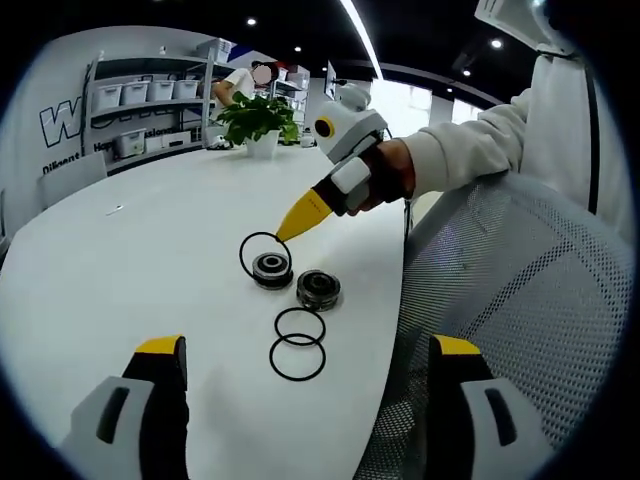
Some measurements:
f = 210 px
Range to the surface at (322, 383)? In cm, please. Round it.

The depth is 13 cm.

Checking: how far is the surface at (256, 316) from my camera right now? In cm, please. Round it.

Maybe 18 cm.

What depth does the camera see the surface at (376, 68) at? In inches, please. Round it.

140 in from the camera.

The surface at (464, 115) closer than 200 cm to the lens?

no

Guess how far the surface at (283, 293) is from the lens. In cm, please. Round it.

Depth: 21 cm.

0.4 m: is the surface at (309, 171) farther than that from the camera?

yes

